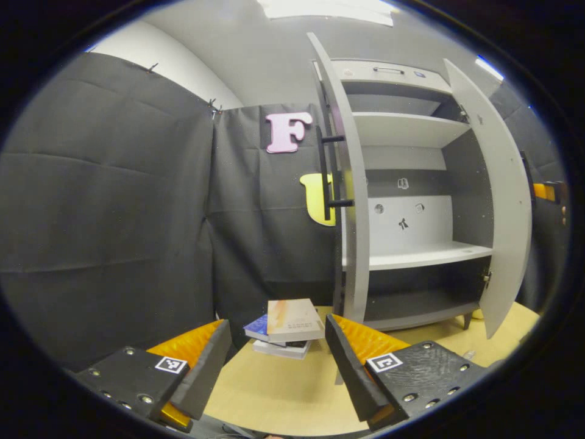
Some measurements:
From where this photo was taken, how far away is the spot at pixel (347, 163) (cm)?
Depth: 24.7 centimetres.
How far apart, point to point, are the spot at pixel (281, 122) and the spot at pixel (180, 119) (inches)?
Estimated: 24.6 inches.
